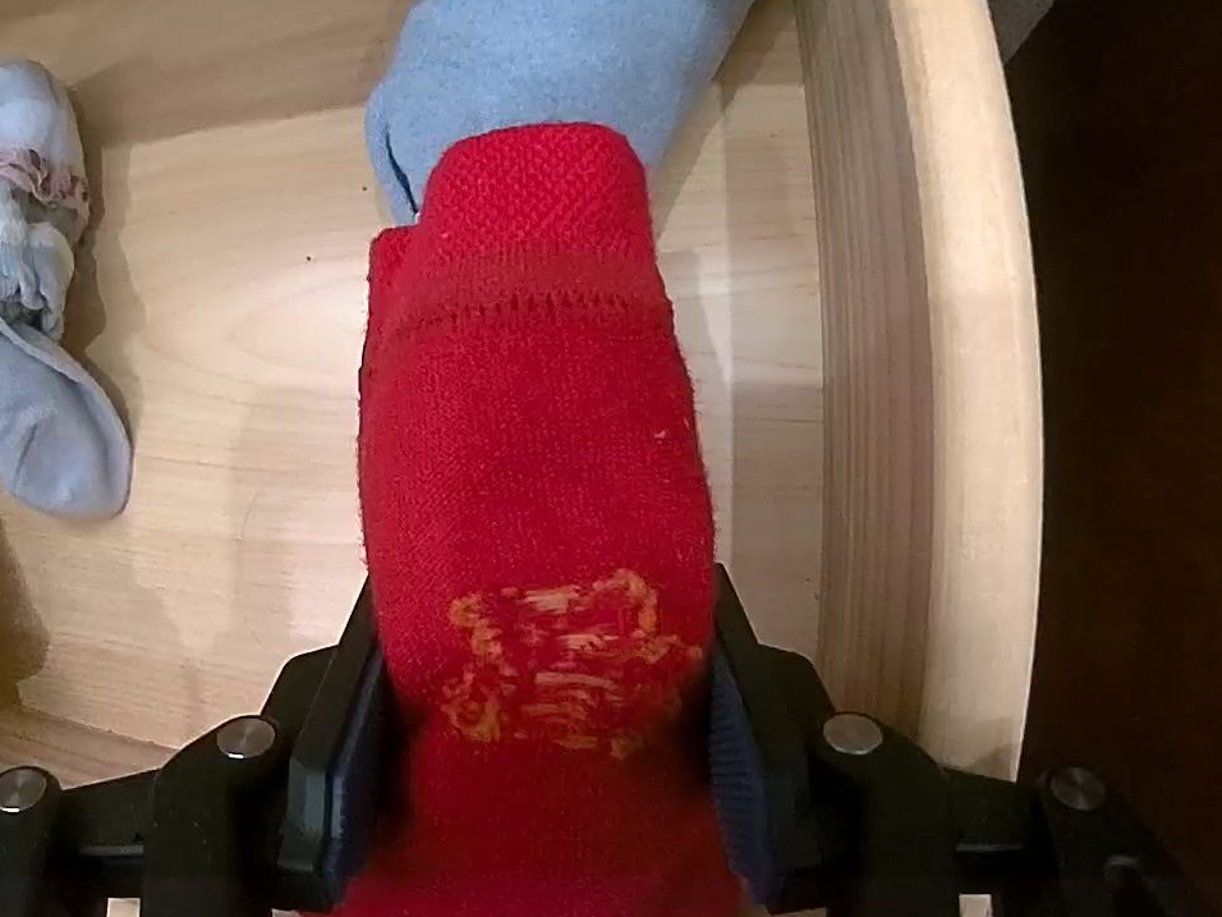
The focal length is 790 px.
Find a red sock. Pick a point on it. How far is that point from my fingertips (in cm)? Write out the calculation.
Where the fingertips would meet: pixel (551, 601), depth ≈ 12.9 cm
Red sock: pixel (532, 484), depth ≈ 8.9 cm
Forward = object depth - fingertip depth = 8.9 - 12.9 = -4.0 cm
Right of the fingertips ≈ -0.2 cm
Down from the fingertips ≈ -2.5 cm
Total distance = √(forward² + right² + down²) = √((-4.0)² + (-0.2)² + (-2.5)²) = 4.7 cm
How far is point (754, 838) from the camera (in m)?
0.07
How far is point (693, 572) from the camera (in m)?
0.09
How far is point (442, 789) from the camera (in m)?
0.08
